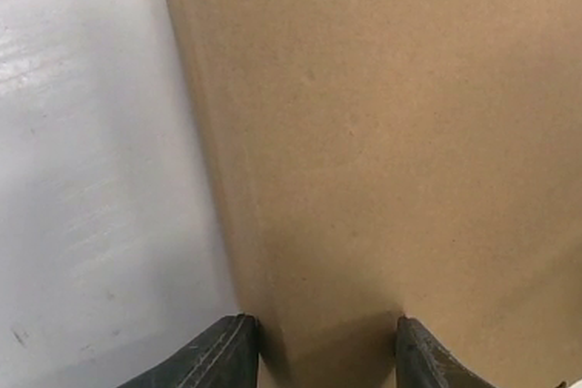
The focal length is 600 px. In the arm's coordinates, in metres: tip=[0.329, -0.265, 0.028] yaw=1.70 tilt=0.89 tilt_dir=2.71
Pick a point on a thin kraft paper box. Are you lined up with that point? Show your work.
Thin kraft paper box: at (408, 54)
Where the gripper would land if it went straight down: (318, 321)
Offset right in the image: about 0.018 m
Offset up in the image: about 0.064 m
Image right, in the arm's axes = (cos(yaw), sin(yaw)) = (cos(1.70), sin(1.70)) = (-0.129, 0.992)
Image up, in the arm's axes = (-sin(yaw), cos(yaw)) = (-0.992, -0.129)
Move = offset right * image right + offset up * image up = 0.018 * (-0.129, 0.992) + 0.064 * (-0.992, -0.129) = (-0.066, 0.010) m
Goal = tip + move = (0.329, -0.265) + (-0.066, 0.010) = (0.263, -0.255) m
Distance to move = sqrt((-0.066)^2 + 0.010^2) = 0.067 m
Lined up (within 0.02 m)? 0.067 >= 0.02, so no
